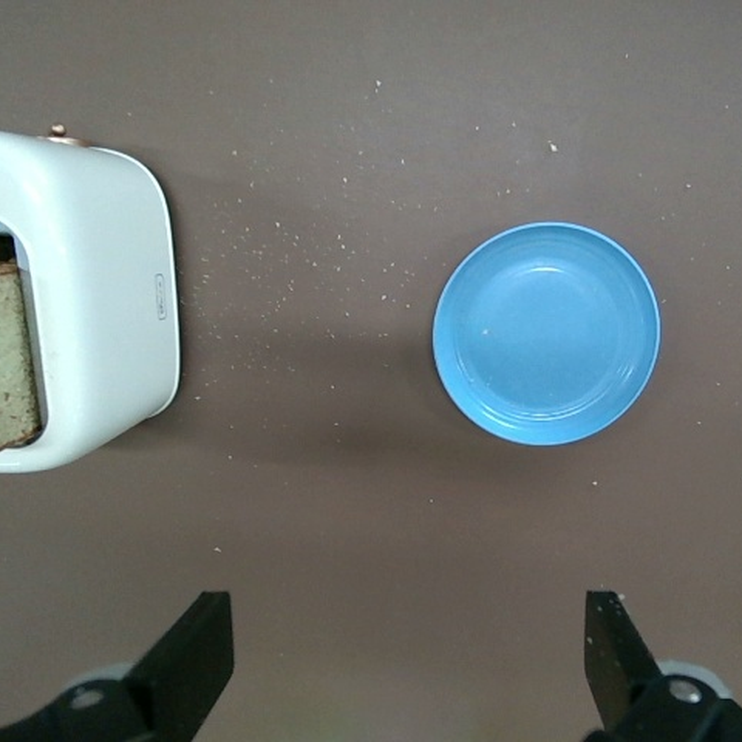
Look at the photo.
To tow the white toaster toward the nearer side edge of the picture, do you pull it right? no
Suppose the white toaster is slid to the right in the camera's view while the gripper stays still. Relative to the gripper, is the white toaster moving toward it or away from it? toward it
